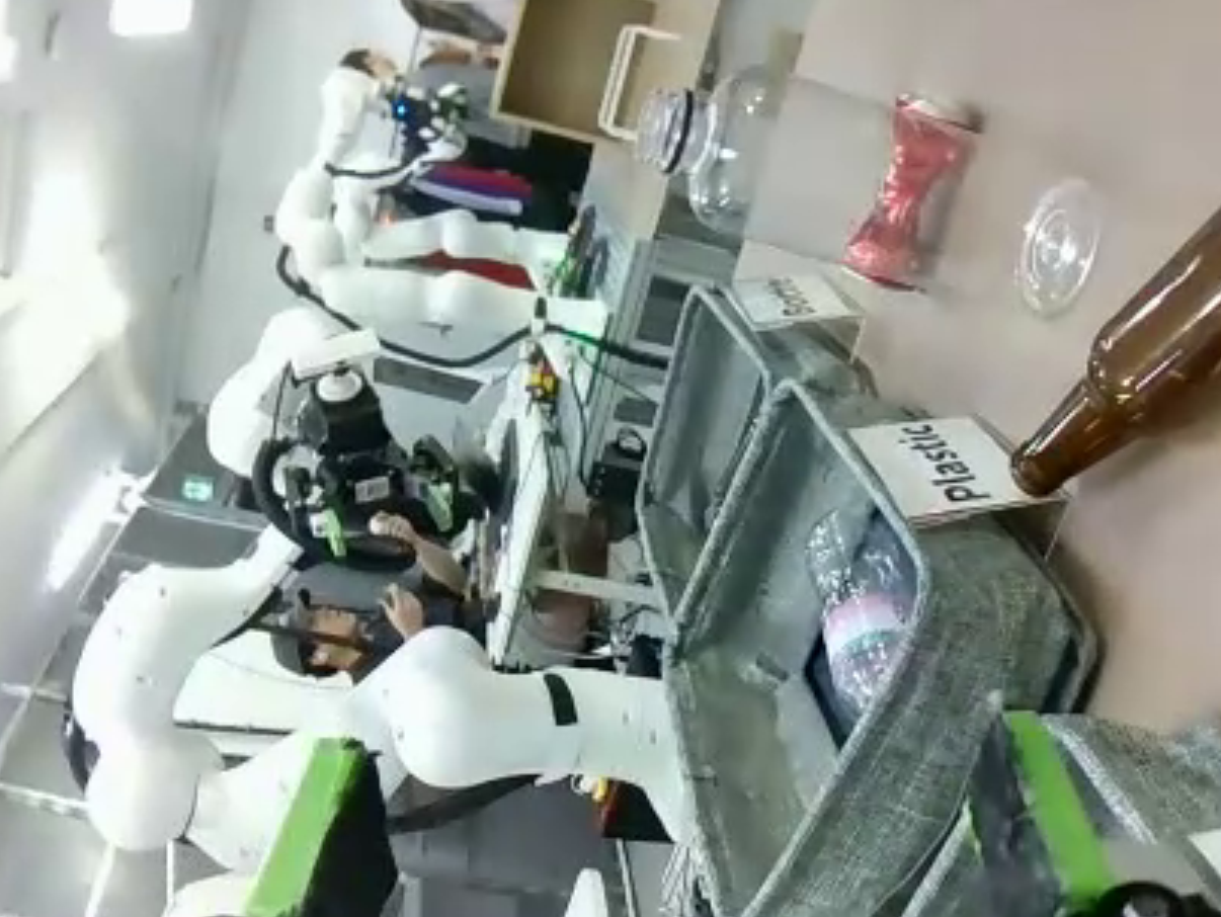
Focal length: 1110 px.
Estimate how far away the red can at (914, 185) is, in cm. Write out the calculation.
True size ≈ 11.9 cm
Edges: (880, 284), (941, 109)
Apparent size = √((941 - 880)² + (284 - 109)²) = 185 px
Depth = focal length · true size / apparent size = 1110 · 11.9 / 185 = 71.4 cm
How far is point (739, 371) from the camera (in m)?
0.991
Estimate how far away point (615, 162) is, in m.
2.747
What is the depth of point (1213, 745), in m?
0.341
